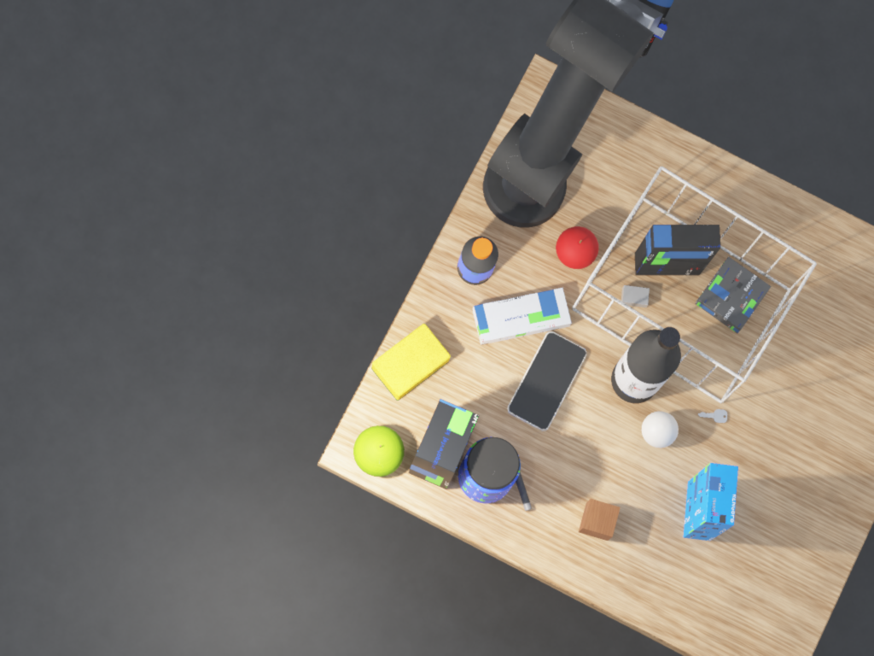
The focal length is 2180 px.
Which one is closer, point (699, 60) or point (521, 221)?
point (521, 221)

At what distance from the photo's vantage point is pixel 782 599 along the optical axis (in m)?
3.36

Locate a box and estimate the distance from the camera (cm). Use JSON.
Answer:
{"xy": [521, 316], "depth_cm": 340.1}

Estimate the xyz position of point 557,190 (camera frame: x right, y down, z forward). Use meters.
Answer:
(0.185, -0.212, 3.341)

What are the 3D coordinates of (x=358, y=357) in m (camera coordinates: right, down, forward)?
(-0.147, 0.055, 4.093)

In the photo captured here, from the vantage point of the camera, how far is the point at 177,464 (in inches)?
158.26

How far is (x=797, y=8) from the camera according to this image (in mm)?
4325

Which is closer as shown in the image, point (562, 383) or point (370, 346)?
point (562, 383)

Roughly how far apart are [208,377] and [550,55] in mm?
921

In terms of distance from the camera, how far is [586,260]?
3.40 meters

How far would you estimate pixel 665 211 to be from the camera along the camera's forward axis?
11.418 feet

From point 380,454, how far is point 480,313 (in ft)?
0.94

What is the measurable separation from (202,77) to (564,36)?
1.34m

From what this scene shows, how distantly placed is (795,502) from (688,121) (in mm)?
1094

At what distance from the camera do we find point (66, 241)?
409.9cm

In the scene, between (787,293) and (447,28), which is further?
(447,28)

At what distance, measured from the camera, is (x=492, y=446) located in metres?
3.24

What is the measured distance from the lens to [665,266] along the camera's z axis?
340.3 cm
